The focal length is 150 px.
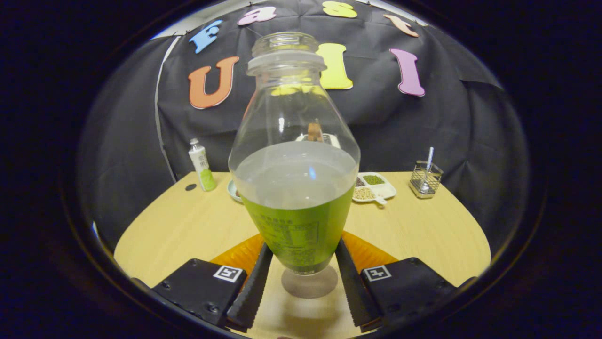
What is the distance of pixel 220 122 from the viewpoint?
1.842 feet

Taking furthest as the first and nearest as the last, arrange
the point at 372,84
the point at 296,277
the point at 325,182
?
the point at 372,84 → the point at 296,277 → the point at 325,182

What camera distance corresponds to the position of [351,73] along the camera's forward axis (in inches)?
17.50

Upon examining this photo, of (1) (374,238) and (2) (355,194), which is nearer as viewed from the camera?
(1) (374,238)

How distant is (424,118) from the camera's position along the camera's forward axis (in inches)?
18.53

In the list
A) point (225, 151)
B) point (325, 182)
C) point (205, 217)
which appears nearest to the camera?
point (325, 182)

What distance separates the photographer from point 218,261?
0.075 metres

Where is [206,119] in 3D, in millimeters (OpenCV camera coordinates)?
(-464, -285, 555)

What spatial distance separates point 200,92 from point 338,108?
0.662 meters

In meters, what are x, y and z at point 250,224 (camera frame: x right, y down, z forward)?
(-0.127, 0.136, 0.316)

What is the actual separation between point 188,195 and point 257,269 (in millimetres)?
525

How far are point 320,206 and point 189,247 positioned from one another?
1.171 feet

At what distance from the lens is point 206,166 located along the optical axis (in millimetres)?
429

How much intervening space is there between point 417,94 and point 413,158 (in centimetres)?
34.3

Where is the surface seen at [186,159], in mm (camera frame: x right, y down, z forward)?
(-672, -88, 654)

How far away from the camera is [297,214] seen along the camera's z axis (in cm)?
6.1

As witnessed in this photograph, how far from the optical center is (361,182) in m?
0.434

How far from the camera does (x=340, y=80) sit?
0.464 m

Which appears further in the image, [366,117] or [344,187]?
[366,117]

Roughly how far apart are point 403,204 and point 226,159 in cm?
71.9

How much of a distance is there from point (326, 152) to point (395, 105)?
0.628m

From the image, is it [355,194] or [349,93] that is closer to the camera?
[355,194]

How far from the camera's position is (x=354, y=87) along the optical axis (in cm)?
47.0
